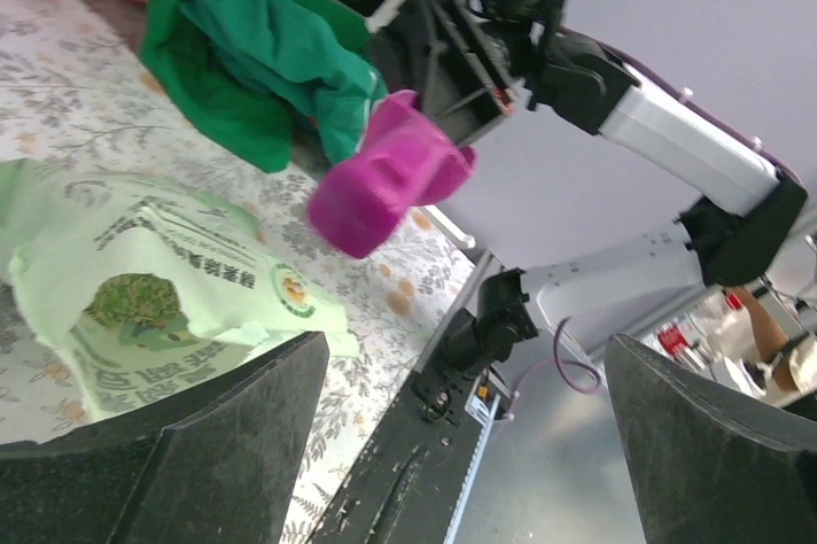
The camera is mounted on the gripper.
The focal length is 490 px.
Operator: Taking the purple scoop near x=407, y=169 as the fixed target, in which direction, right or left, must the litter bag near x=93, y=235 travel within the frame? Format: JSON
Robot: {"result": "right"}
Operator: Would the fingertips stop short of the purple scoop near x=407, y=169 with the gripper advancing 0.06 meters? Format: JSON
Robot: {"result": false}
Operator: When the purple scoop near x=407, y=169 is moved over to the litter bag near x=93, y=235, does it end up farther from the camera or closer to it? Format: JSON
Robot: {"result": "farther"}
